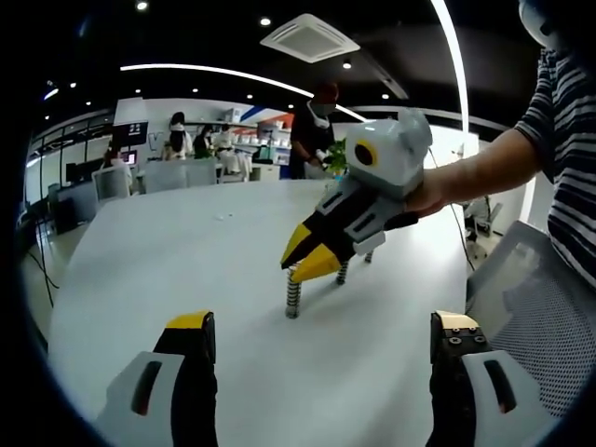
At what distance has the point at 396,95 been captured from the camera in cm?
282.3

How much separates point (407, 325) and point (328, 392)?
13.6cm

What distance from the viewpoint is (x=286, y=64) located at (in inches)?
103.68

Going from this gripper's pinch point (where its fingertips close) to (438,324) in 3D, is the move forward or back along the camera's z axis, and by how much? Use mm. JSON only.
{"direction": "back", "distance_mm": 33}

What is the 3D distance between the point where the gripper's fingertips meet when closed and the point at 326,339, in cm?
9.4

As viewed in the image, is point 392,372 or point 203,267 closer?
point 392,372

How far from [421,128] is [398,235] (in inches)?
17.34

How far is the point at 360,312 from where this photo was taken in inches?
9.19

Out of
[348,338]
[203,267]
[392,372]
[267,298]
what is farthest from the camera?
[203,267]

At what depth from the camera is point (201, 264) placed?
0.938 ft

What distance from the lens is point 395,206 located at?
17.9 centimetres

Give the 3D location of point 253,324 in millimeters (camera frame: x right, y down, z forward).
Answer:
(-66, 106, 194)

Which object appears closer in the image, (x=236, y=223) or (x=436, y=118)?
(x=236, y=223)

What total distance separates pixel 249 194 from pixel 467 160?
834 millimetres

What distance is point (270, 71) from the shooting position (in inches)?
112.37

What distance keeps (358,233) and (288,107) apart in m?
5.295

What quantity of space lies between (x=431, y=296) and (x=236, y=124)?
4.911m

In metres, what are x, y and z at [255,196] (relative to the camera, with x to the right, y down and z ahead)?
(-0.253, -0.146, 0.828)

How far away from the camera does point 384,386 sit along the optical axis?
130 mm

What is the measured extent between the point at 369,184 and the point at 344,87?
4185 millimetres

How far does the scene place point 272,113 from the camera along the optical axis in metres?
4.418

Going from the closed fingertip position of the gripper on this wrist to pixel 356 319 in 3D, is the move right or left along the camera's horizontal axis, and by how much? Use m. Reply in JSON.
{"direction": "right", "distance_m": 0.048}

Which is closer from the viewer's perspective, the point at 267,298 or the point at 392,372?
the point at 392,372

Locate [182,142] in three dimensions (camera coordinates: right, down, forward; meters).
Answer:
(-1.436, -0.950, 1.666)

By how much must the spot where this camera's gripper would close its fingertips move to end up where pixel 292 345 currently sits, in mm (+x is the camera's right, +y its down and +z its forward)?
(-25, 60, 59)

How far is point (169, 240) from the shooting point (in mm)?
342

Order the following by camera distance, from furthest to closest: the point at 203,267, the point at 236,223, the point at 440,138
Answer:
the point at 440,138, the point at 236,223, the point at 203,267
